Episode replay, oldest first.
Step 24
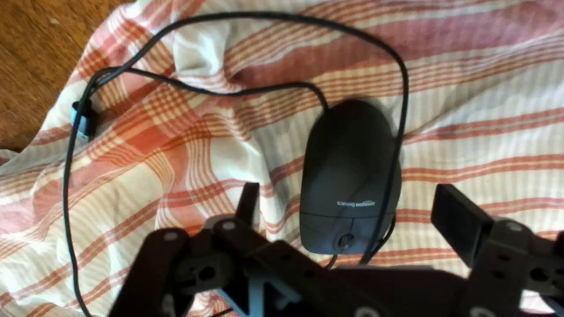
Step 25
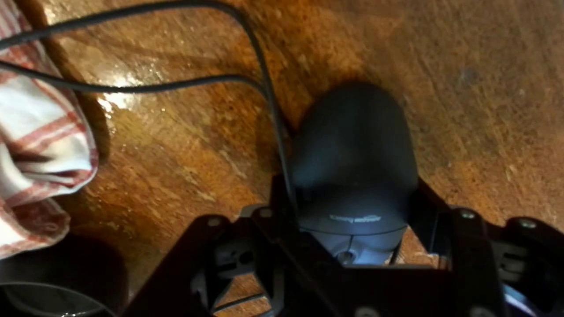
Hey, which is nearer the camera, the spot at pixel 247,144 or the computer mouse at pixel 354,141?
the computer mouse at pixel 354,141
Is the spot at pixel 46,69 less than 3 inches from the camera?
no
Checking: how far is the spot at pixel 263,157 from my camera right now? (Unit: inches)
6.3 inches
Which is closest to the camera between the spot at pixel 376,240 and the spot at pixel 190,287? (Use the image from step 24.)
the spot at pixel 190,287
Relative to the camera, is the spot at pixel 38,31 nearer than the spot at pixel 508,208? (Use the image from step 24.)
yes
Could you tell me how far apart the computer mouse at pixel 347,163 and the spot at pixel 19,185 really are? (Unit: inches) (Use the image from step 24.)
7.4 inches
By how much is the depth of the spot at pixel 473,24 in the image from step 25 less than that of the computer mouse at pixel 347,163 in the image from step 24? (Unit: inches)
1.5 inches
